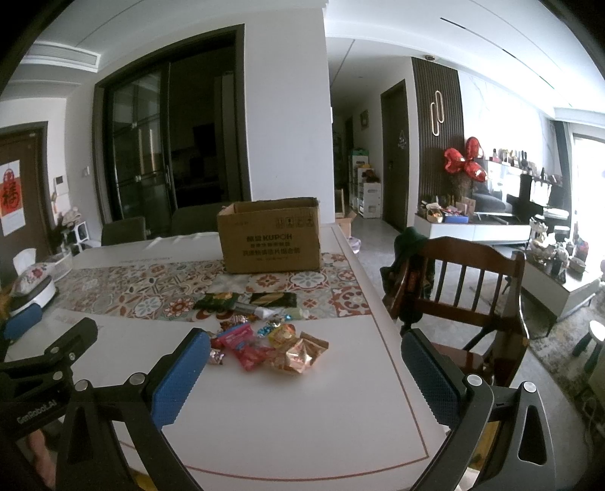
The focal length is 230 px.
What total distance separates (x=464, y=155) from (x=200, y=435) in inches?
122.62

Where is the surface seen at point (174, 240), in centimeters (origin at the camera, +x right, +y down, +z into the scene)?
(-54.9, -8.1, 85.9)

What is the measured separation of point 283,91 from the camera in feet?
4.221

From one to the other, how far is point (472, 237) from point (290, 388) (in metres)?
2.706

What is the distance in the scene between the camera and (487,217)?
2.288 metres

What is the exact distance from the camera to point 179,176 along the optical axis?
63.89 inches

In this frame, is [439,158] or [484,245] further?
[439,158]

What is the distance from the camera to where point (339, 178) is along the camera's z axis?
4.294m

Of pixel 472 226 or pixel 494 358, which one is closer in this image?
pixel 494 358

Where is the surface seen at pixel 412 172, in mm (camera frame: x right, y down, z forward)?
(1256, -1035, 2424)

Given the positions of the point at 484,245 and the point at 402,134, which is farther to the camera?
the point at 402,134

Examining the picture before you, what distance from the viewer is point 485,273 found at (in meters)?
1.856

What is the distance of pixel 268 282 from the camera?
513 millimetres

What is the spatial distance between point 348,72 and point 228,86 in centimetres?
212.2

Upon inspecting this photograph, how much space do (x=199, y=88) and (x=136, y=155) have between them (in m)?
0.785

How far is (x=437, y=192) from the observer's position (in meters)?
2.322

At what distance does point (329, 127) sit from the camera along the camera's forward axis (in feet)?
4.646
